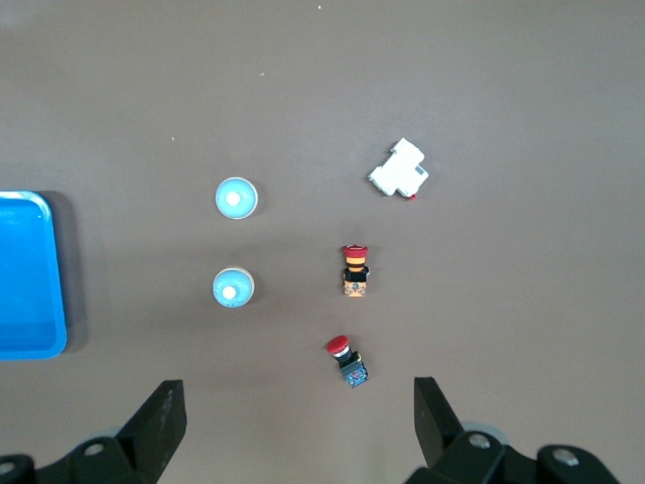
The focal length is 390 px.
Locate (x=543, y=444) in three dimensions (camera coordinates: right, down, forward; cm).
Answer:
(38.2, 35.0, 67.4)

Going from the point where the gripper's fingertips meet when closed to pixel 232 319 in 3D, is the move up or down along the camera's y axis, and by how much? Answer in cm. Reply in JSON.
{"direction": "down", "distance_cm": 6.4}

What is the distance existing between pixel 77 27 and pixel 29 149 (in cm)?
19.8

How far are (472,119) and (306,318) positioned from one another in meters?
0.406

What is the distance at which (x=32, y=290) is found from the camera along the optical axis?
2.048ft

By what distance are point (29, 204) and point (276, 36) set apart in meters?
0.461

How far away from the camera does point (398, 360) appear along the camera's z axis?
649mm

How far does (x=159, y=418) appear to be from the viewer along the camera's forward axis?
126 millimetres

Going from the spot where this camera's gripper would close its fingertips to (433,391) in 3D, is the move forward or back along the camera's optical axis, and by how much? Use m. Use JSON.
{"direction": "back", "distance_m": 0.030}

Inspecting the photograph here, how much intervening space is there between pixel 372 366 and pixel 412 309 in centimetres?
11.8

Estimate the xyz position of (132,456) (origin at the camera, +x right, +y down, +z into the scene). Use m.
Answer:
(-0.056, 0.062, 0.112)

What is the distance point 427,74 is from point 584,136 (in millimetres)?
264

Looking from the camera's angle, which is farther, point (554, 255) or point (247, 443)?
point (247, 443)

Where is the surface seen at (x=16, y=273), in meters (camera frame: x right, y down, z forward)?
(-0.495, 0.048, 0.620)

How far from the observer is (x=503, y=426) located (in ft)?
2.192

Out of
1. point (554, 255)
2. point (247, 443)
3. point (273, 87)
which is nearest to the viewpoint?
point (273, 87)

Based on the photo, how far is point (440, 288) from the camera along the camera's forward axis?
0.633 metres

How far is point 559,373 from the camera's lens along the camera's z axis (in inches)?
25.79

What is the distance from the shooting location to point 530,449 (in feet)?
2.215

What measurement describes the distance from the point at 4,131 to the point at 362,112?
549 mm

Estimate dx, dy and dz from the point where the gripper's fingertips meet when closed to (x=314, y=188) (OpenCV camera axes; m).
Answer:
(-0.005, -0.146, 0.446)

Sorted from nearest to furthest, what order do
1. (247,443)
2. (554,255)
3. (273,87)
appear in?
(273,87), (554,255), (247,443)

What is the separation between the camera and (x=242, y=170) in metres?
0.605

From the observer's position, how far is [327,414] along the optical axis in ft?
2.173

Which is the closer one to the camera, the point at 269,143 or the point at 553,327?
the point at 269,143

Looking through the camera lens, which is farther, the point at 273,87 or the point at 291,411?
the point at 291,411

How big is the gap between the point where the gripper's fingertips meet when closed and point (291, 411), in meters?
0.548
